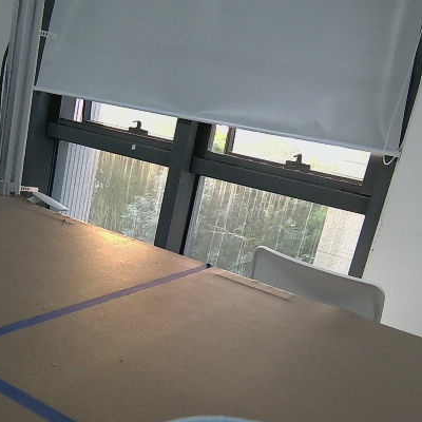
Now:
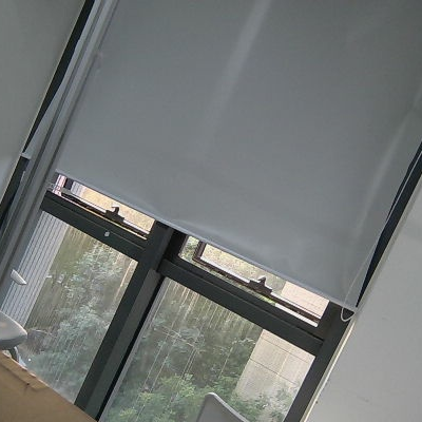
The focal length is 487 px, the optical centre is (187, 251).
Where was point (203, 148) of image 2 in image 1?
[208, 30]
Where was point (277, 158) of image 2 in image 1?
[287, 18]
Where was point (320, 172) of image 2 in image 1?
[335, 20]
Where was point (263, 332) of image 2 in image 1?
[308, 209]
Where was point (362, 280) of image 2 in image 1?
[400, 121]
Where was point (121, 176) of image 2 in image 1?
[134, 83]
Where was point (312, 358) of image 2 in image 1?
[362, 217]
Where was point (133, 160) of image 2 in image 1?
[141, 64]
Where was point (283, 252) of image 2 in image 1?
[312, 116]
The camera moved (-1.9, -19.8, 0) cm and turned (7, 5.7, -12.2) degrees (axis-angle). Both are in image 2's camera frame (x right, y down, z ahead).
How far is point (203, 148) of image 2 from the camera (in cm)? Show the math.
Same point in image 1: (208, 30)
Lens distortion: small
Corrected for the turn = (208, 30) rotated by (-7, -5.7, 12.2) degrees = (198, 102)
Shift in y = 102 − 148 = -46 px
Pixels from centre = 102 − 251 = -149 px
Depth = (focal length × move down − pixels from centre × move ahead) / shift = (487 × (-19.8) − (-149) × 0) / (-46) = (-9642.6 − 0) / (-46) = -9642.6 / (-46) = 209.6 cm
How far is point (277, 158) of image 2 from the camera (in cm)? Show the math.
Same point in image 1: (287, 18)
Lens distortion: small
Corrected for the turn = (287, 18) rotated by (-7, -5.7, 12.2) degrees = (272, 110)
Shift in y = 110 − 158 = -48 px
Pixels from centre = 110 − 251 = -141 px
Depth = (focal length × move down − pixels from centre × move ahead) / shift = (487 × (-19.8) − (-141) × 0) / (-48) = (-9642.6 − 0) / (-48) = -9642.6 / (-48) = 200.9 cm
